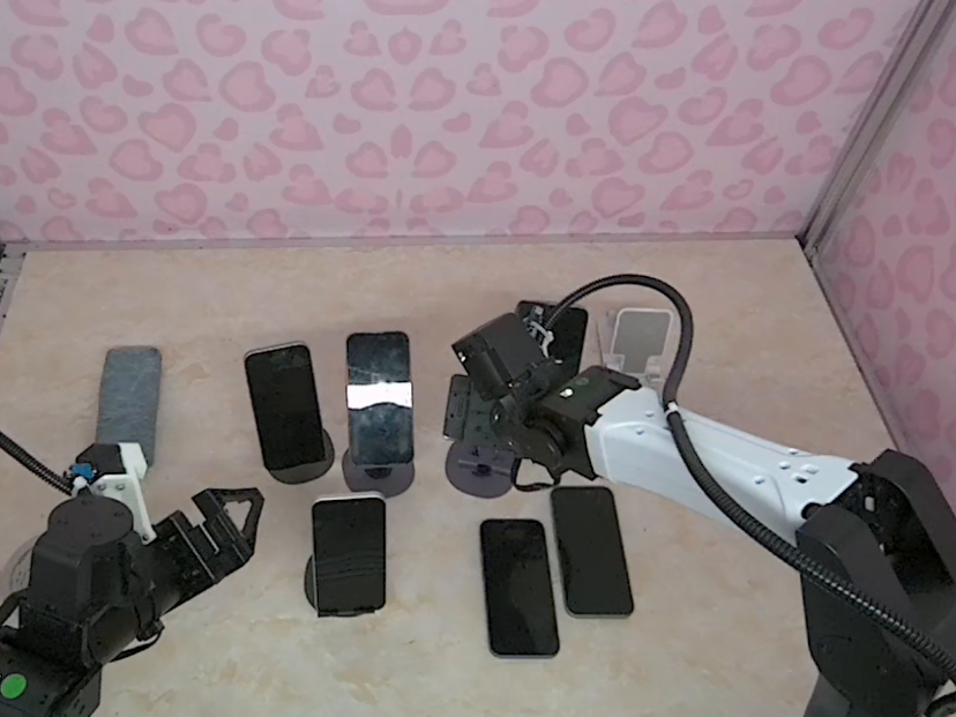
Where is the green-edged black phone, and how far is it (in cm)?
(587, 518), 94.8 cm
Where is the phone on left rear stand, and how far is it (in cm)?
(283, 385), 91.3 cm
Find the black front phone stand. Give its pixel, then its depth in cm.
(320, 612), 86.1 cm
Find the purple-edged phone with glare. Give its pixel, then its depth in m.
(380, 393), 0.944 m
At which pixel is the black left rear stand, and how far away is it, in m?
(304, 472), 1.002 m
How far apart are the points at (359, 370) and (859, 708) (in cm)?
54.3
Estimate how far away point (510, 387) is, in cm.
71.1
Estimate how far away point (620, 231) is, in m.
1.26
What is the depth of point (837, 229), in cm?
122.2
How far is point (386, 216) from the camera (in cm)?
123.2
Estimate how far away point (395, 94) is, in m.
1.09
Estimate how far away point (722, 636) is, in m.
0.89
